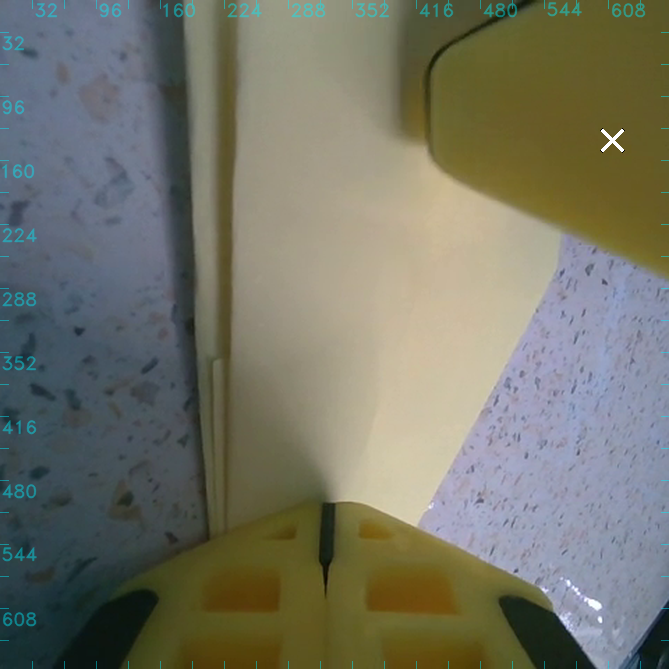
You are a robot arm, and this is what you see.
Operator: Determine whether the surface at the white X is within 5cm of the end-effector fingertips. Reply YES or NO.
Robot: NO
